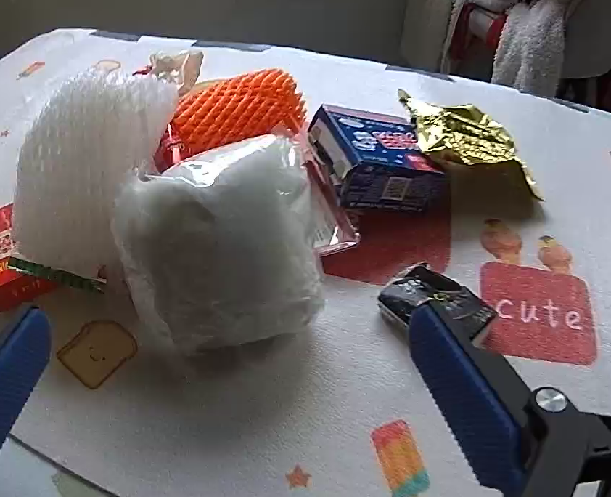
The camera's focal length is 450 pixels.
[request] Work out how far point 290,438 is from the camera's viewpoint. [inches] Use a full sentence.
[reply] From where the picture was taken, point 290,438 is about 8.7in away.
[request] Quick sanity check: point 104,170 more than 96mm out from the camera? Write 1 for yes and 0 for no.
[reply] 1
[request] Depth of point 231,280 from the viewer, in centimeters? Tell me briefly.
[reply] Point 231,280 is at a depth of 21.1cm.
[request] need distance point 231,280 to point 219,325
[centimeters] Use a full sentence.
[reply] The direct distance between point 231,280 and point 219,325 works out to 2.9cm.
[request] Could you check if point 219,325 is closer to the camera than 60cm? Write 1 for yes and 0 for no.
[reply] 1
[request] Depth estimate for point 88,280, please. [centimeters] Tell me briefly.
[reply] The distance between the lens and point 88,280 is 24.6cm.
